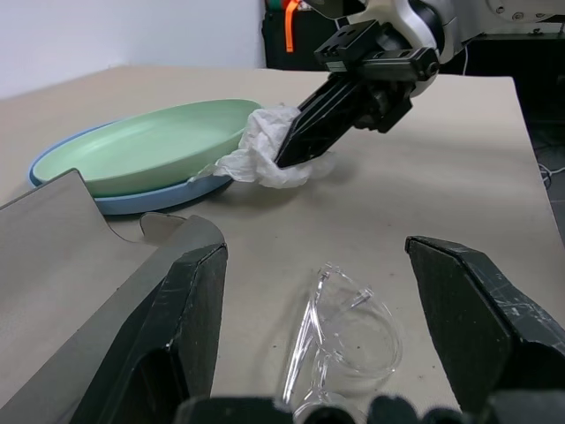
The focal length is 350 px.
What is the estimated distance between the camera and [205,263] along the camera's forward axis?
3.28 inches

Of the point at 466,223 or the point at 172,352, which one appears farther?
the point at 466,223

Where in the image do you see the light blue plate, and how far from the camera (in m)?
[133,201], 0.246 m

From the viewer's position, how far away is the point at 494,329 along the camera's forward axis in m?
0.064

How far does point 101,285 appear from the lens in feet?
0.670

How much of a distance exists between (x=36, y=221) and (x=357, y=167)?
23.0cm

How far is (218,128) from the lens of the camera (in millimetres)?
378

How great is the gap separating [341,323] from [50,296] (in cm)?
16.0

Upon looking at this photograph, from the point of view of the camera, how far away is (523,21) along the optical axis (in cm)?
22.4

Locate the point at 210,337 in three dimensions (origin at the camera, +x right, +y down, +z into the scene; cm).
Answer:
(-1.7, 2.9, 8.1)

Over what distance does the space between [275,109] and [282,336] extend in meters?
0.150

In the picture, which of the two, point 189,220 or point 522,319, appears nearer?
point 522,319

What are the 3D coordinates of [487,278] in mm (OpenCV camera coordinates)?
(42, 13, 71)

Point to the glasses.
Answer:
(344,339)

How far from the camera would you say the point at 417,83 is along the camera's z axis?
0.216 meters

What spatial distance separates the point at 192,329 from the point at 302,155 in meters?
0.179

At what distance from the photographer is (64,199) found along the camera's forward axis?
21.3 cm

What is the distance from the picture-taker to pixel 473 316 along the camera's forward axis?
2.75 inches

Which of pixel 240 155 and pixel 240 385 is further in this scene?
pixel 240 155
